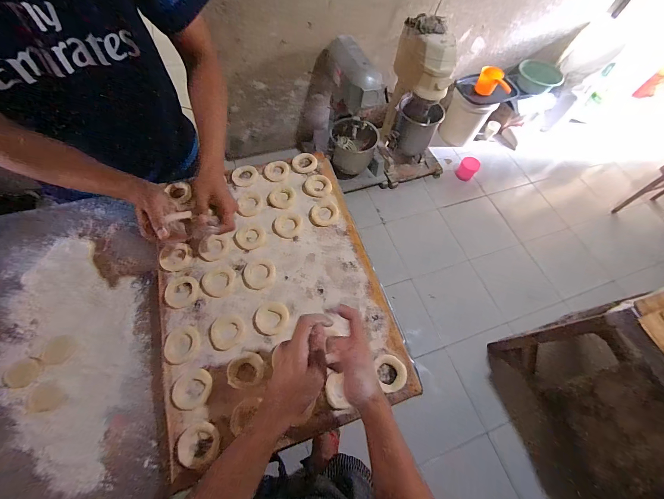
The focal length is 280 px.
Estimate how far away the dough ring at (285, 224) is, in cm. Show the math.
Endpoints: (272, 226), (302, 226)
Actual span ≈ 6.7 cm
Span in pixels = 302 - 272 = 30 px
Distance from the camera = focal length · actual span / span in pixels = 280 · 6.7 / 30 = 62.5 cm
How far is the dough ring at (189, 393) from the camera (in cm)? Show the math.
Endpoints: (171, 389), (211, 389)
Actual span ≈ 6.9 cm
Span in pixels = 211 - 171 = 40 px
Distance from the camera = focal length · actual span / span in pixels = 280 · 6.9 / 40 = 48.3 cm
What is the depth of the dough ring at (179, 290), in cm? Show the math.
Endpoints: (164, 292), (199, 292)
Actual span ≈ 7.0 cm
Span in pixels = 199 - 164 = 35 px
Distance from the camera = focal length · actual span / span in pixels = 280 · 7.0 / 35 = 56.0 cm
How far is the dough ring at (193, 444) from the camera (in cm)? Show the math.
Endpoints: (198, 422), (198, 471)
Actual span ≈ 7.6 cm
Span in pixels = 471 - 422 = 49 px
Distance from the camera = focal length · actual span / span in pixels = 280 · 7.6 / 49 = 43.4 cm
